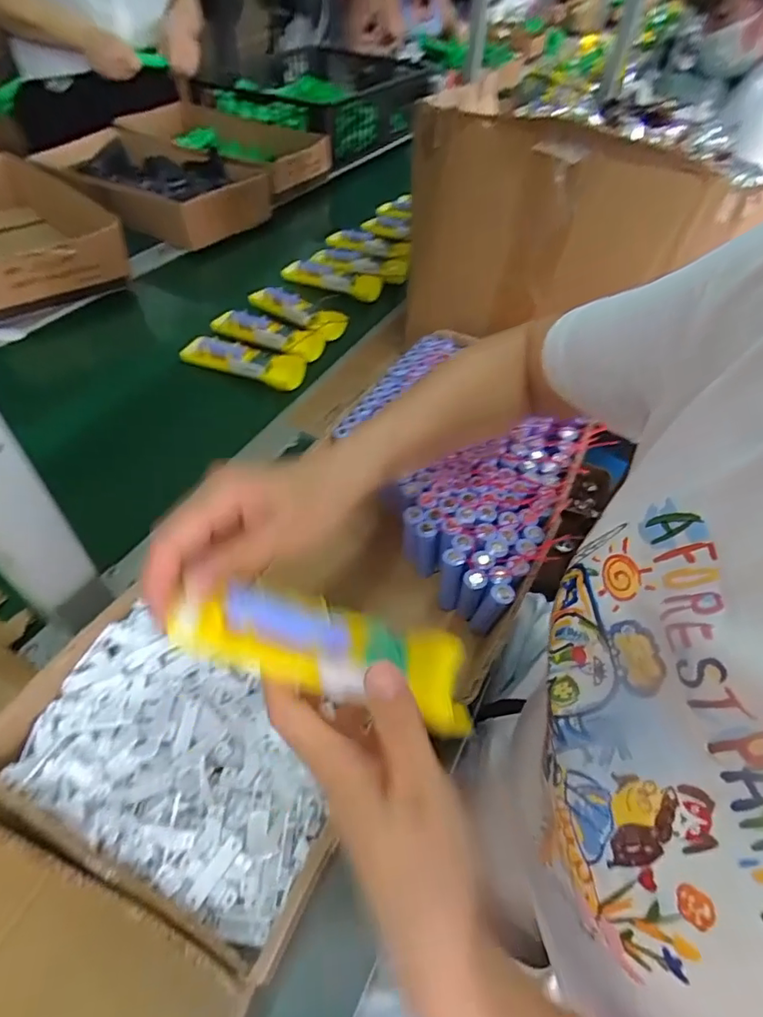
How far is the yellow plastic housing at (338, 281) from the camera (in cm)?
83.7
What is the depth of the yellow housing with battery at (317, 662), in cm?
27.7
